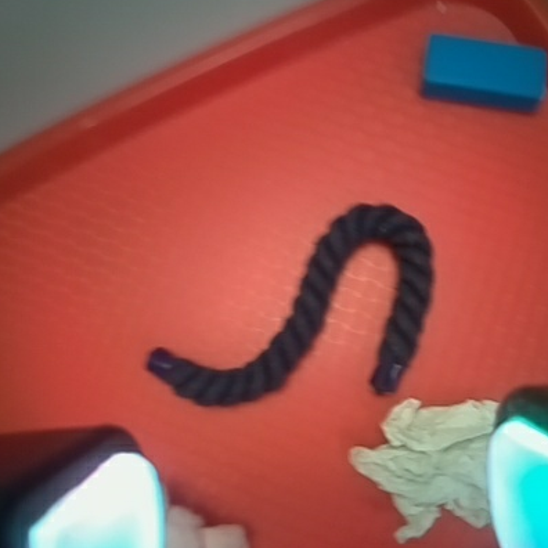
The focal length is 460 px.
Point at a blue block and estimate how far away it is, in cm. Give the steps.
Position in the image: (471, 71)
Opposite edges: (425, 64), (546, 81)
Size in the image = sqrt((546 - 425)^2 + (81 - 64)^2) = 122 px
Actual size ≈ 6.1 cm
Depth = focal length * actual size / size in the image = 460 * 6.1 / 122 = 23.0 cm
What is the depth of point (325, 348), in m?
0.22
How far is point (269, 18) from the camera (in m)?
0.23
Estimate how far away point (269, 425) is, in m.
0.21
